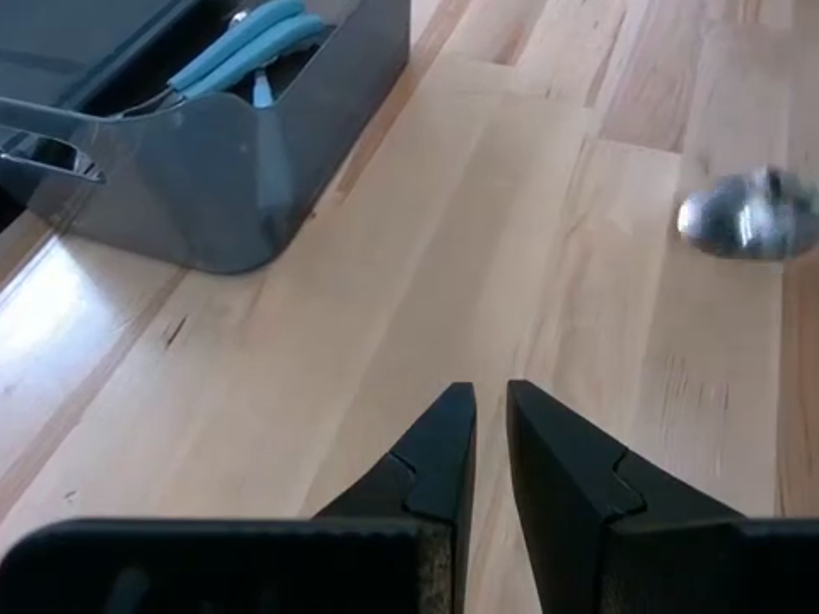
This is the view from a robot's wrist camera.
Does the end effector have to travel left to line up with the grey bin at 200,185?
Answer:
yep
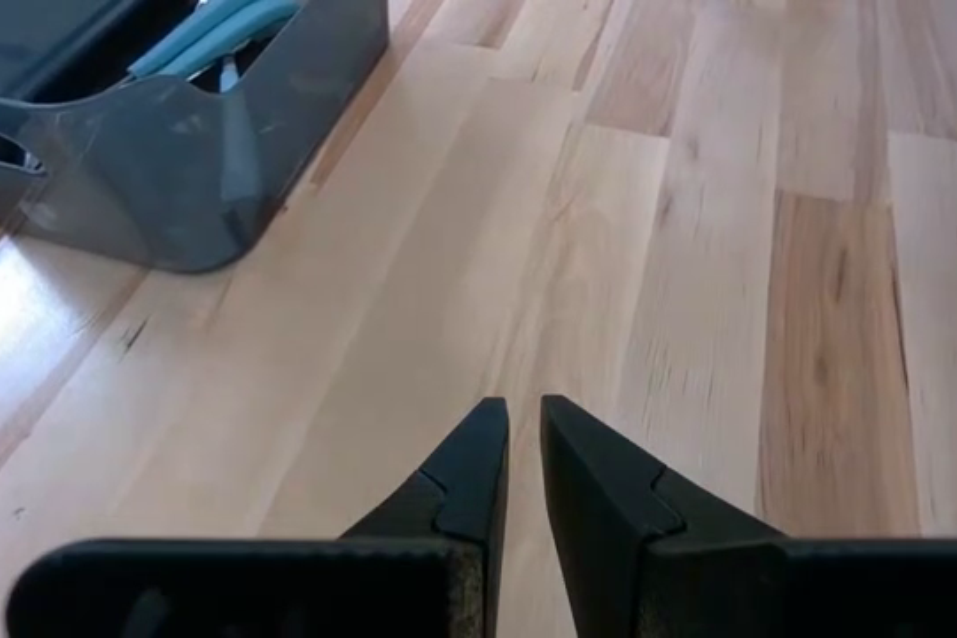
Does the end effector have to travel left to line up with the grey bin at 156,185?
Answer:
yep
